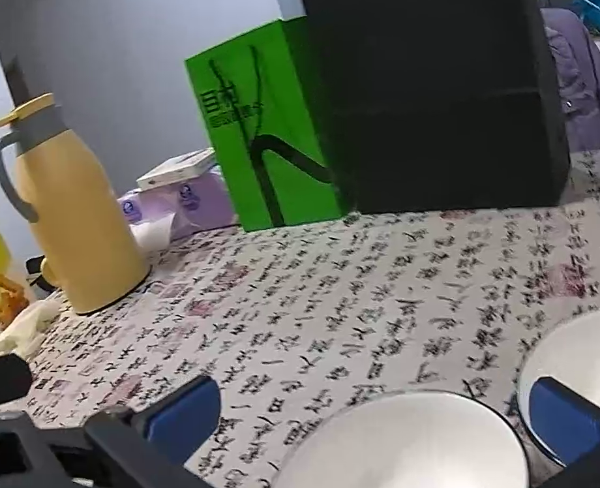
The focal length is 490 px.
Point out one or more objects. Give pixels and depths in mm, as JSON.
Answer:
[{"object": "bench", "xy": [442, 278], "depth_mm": 437}]

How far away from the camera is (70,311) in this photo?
2.431 feet

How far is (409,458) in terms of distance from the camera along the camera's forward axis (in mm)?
227

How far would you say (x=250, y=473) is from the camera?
0.997ft

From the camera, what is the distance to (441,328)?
370 millimetres

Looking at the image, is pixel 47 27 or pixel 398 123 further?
pixel 47 27

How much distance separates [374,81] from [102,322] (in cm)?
48.0

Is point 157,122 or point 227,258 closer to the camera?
point 227,258

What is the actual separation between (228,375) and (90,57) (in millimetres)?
4007

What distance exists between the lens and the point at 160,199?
2.706 ft

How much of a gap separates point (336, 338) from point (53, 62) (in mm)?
4489

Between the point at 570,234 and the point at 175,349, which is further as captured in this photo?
the point at 175,349

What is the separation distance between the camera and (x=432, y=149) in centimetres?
53.3

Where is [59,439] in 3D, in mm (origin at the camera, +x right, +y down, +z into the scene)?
(-50, 38, 84)

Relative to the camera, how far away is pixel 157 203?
83.3 centimetres

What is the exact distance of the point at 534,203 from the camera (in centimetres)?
48.8

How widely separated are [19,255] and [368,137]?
284.5 cm

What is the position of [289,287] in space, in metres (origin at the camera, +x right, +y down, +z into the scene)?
(-0.012, 0.047, 0.530)
